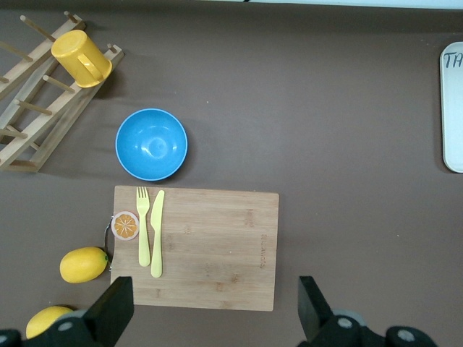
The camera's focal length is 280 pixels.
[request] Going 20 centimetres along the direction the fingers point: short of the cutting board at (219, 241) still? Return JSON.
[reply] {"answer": true}
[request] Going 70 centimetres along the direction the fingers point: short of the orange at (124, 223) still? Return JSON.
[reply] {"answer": false}
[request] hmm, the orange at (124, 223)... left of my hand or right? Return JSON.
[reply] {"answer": "left"}
